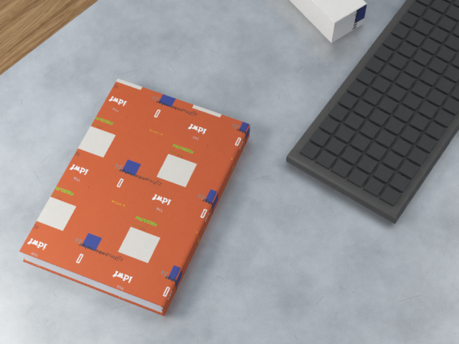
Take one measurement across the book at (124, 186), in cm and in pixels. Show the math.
Physical size ≈ 15.4 cm
Endpoints: (70, 161), (207, 226)
Apparent size = sqrt((207 - 70)^2 + (226 - 161)^2) = 152 px
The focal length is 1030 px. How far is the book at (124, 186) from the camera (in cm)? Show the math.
Depth = focal length * physical size / apparent size = 1030 * 15.4 / 152 = 104.4 cm
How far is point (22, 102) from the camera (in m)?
1.107
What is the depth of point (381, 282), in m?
1.004
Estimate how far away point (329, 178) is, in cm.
104.8
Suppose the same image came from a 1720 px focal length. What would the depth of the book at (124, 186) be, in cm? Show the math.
Depth = focal length * physical size / apparent size = 1720 * 15.4 / 152 = 174.3 cm
